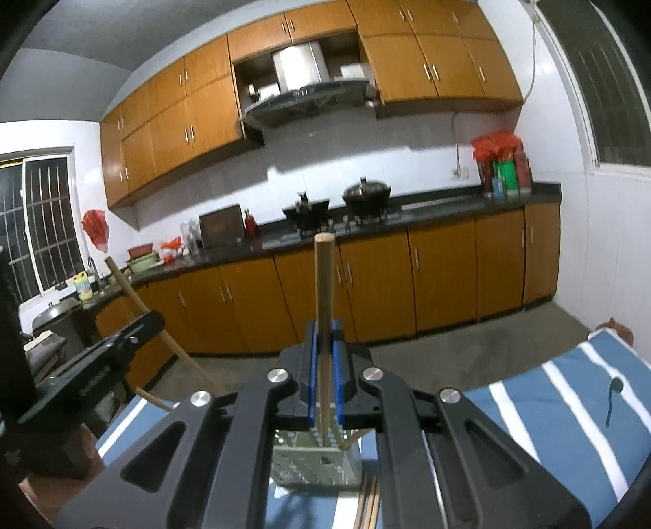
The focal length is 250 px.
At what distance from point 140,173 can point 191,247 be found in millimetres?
835

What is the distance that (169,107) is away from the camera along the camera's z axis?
1399mm

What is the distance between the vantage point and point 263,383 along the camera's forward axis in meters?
0.068

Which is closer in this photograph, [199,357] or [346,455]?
[346,455]

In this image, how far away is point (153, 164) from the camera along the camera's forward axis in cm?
155.6

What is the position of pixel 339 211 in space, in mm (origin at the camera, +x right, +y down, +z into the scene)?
(116, -404, 1858)

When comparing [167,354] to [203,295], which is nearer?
[203,295]

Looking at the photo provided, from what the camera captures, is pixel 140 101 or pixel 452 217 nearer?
pixel 452 217

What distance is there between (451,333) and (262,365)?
1307 mm

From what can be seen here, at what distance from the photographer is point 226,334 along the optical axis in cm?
165.9

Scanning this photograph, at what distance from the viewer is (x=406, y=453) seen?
1.65 inches

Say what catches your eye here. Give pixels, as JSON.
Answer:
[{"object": "tablecloth", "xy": [549, 415]}]

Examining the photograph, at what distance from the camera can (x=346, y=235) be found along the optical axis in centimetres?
134.6

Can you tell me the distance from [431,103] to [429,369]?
5.572 ft

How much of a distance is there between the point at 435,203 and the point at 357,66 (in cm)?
126.0

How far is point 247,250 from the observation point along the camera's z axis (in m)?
1.532

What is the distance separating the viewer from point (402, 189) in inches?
69.87

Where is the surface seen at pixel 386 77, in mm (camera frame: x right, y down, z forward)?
(399, -1194, 1219)
